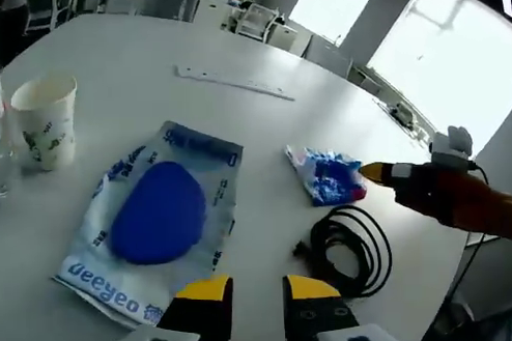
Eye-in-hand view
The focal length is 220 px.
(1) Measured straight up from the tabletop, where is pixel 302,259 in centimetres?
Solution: 0 cm
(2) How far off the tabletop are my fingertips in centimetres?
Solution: 6 cm
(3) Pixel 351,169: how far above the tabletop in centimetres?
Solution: 3 cm
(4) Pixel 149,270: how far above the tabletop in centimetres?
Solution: 0 cm
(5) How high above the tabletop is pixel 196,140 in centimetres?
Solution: 2 cm
